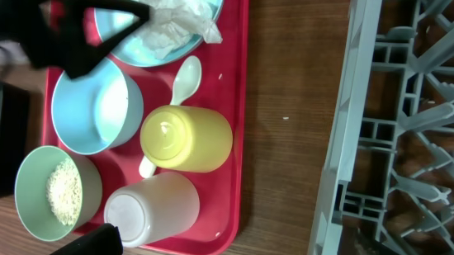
Planning a pinch grasp: is the bowl at (41,223) narrower than the 300 mm finger gap? (yes/no)
=> yes
The bowl at (41,223) — depth?
=> 356 mm.
What depth would a depth sensor at the camera report for the white spoon at (186,83)?
=> I'd say 312 mm.
